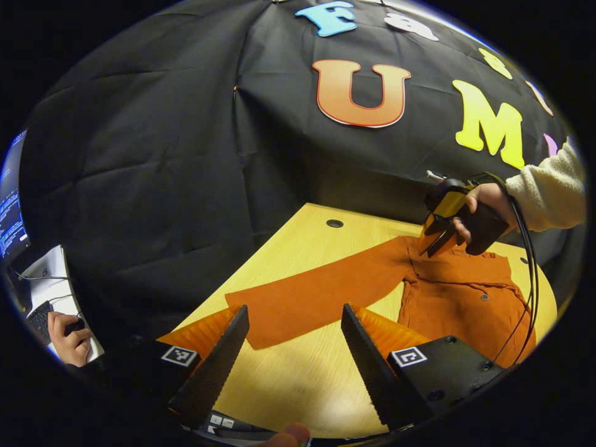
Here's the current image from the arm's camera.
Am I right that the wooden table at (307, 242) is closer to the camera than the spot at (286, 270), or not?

No.

